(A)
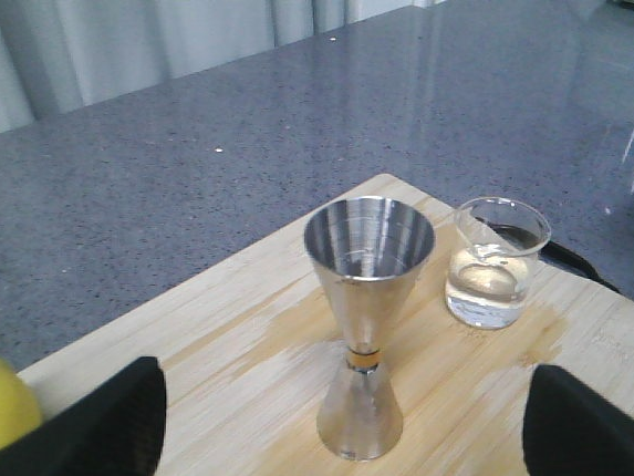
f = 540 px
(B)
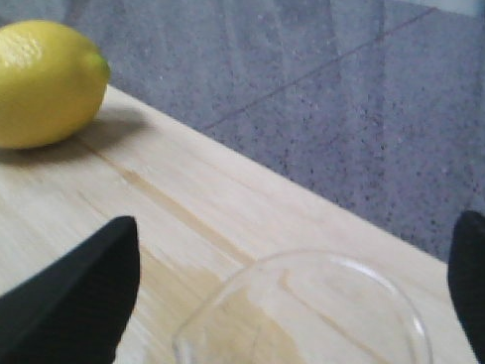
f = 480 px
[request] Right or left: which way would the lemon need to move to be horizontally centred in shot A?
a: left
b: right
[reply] b
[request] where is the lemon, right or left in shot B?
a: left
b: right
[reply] a
